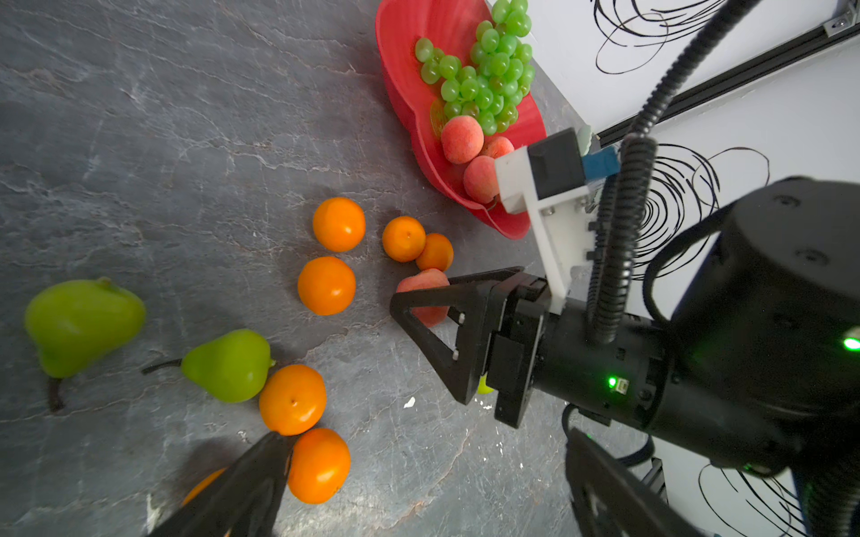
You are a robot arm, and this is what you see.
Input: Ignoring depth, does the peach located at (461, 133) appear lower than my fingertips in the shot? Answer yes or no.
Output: No.
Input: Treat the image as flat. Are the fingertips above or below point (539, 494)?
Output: The fingertips appear above point (539, 494) in the image.
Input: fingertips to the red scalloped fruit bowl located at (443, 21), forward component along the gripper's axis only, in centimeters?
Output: 32.0cm forward.
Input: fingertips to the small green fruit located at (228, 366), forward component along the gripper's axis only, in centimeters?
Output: 3.8cm forward.
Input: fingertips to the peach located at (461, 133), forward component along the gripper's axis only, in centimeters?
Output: 24.1cm forward.
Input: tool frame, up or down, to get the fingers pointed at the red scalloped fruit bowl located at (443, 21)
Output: For pointing at the red scalloped fruit bowl located at (443, 21), the required vertical shift in the end effector's frame is up.
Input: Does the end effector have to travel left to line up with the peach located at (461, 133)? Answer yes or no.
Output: No.
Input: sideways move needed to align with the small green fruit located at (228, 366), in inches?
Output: From here, 3.4in to the left.
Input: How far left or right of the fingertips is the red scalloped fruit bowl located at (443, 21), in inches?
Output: Roughly 0.7in to the right for the red scalloped fruit bowl located at (443, 21).
